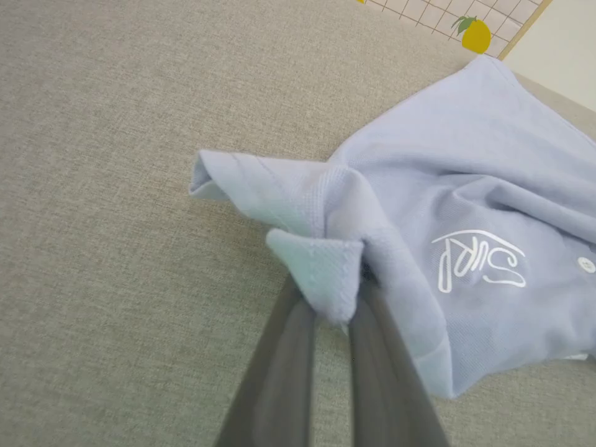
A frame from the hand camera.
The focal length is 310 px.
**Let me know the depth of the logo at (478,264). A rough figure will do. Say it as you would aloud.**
sixteen centimetres

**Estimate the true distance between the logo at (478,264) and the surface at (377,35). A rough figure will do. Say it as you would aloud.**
twenty-five centimetres

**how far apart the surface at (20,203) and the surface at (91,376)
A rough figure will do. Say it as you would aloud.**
nine centimetres

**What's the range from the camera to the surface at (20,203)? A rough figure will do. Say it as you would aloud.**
fifteen centimetres

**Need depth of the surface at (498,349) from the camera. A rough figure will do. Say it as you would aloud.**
thirteen centimetres

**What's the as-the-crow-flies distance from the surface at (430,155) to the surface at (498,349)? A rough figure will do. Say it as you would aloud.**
twelve centimetres

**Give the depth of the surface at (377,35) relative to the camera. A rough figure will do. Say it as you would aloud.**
twenty-nine centimetres

